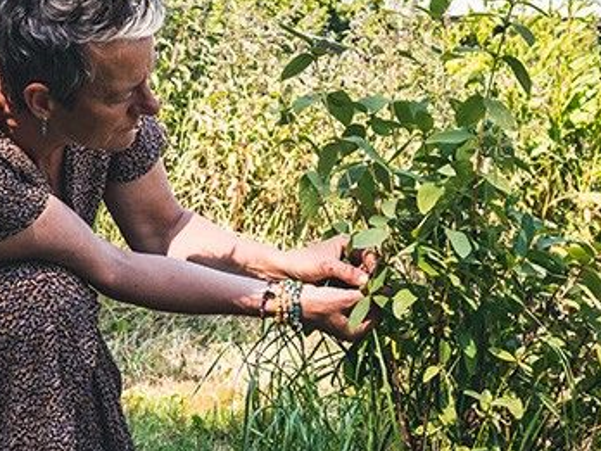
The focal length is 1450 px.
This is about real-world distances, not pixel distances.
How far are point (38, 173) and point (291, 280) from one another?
0.53m

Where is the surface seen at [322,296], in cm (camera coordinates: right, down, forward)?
(4, 13, 271)

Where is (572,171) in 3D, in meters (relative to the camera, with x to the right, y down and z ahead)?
(1.05, -0.21, 5.72)

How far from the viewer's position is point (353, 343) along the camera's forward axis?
2.74 m

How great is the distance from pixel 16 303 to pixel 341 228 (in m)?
0.63

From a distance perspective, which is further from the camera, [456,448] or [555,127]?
[555,127]

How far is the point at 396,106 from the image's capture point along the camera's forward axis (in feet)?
8.25

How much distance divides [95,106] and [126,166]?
1.45 ft

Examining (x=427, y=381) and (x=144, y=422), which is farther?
(x=144, y=422)

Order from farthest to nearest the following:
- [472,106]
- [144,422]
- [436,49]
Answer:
1. [436,49]
2. [144,422]
3. [472,106]

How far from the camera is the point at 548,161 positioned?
5702mm

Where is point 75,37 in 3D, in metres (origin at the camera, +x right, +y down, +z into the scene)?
(-0.42, -0.35, 2.67)

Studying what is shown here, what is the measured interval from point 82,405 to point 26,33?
2.41ft

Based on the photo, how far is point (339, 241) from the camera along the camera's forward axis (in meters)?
2.84

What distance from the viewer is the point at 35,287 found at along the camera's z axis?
272 cm

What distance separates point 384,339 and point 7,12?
3.06 feet

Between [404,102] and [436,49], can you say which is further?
[436,49]

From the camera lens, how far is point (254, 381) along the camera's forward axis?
2801mm

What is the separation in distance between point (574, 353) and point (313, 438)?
0.52 metres

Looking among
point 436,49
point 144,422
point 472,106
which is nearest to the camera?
point 472,106

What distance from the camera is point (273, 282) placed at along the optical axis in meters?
2.79

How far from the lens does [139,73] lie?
9.04 ft

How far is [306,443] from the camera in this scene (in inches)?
109
